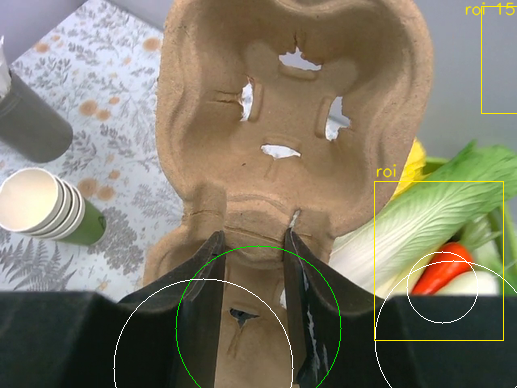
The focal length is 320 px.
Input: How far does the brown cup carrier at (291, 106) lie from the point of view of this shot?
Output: 6.4 inches
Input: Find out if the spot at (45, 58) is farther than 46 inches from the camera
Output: no
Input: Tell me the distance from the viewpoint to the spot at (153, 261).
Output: 6.2 inches
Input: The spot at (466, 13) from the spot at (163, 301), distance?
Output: 17.4 inches
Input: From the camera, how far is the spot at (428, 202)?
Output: 15.1 inches
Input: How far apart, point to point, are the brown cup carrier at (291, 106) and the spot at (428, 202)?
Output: 11.6 inches
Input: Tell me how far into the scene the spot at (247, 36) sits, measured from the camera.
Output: 5.5 inches
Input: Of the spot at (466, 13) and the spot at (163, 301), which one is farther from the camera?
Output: the spot at (466, 13)
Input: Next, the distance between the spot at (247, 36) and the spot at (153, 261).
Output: 4.5 inches
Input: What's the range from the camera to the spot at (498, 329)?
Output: 1.2 inches
